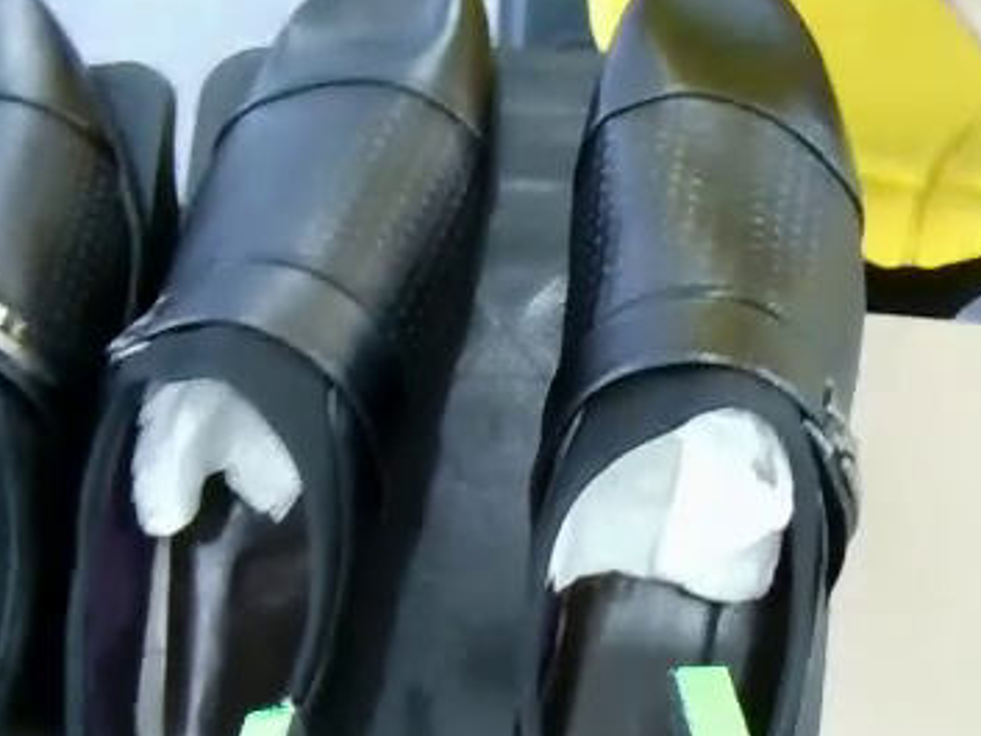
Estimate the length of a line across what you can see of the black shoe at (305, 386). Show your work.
Real size ≈ 7.3 cm
Endpoints: (140, 319), (410, 430)
Size in the image = sqrt((410 - 140)^2 + (430 - 319)^2) = 292 px
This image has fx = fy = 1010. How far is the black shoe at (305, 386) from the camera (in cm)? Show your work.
Depth = focal length * real size / size in the image = 1010 * 7.3 / 292 = 25.2 cm
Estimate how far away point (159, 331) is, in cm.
22.3
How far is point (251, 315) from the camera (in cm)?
22.1
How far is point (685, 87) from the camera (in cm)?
25.4
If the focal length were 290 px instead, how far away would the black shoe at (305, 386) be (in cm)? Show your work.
Depth = focal length * real size / size in the image = 290 * 7.3 / 292 = 7.2 cm
